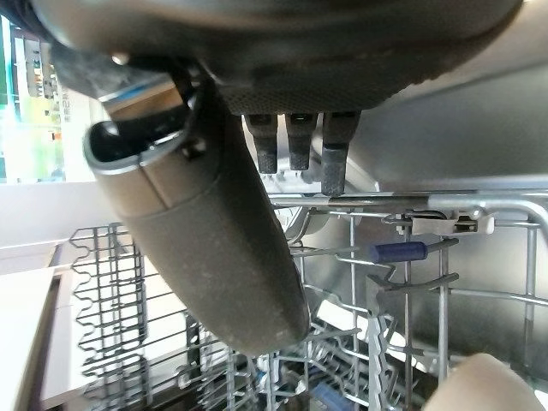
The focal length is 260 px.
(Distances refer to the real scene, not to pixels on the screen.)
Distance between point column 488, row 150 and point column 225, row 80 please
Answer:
Just about 16 centimetres.
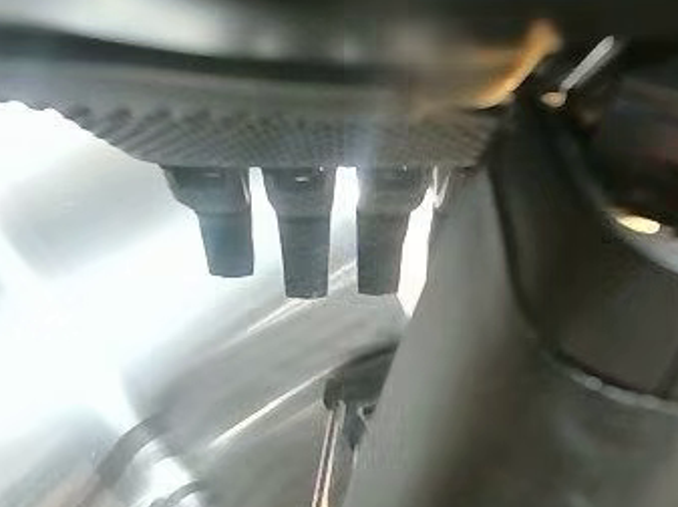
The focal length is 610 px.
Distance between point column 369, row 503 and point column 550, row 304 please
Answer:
Just about 4 centimetres.
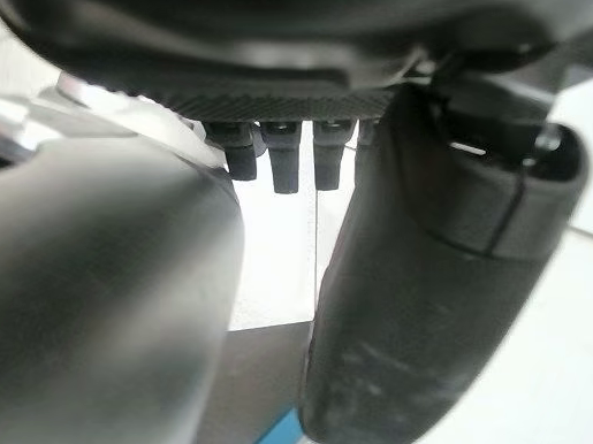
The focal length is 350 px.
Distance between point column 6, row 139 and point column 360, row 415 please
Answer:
Just about 13 centimetres.
